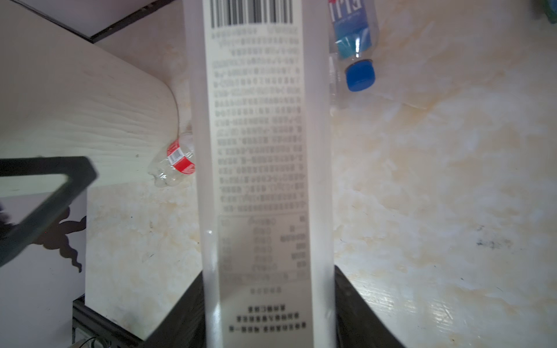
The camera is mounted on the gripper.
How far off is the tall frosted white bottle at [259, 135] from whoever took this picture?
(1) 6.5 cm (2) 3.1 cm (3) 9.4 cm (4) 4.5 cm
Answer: 1
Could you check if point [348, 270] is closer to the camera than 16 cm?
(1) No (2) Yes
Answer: 1
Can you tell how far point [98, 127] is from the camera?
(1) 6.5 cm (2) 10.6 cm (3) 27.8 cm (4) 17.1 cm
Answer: 3
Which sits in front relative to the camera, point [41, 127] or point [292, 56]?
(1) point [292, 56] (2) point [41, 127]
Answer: 1
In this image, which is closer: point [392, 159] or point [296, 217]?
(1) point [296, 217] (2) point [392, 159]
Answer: 1
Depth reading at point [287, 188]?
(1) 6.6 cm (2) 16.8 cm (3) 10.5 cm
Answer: 1
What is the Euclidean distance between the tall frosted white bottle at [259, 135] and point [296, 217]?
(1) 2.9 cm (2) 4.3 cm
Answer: 1
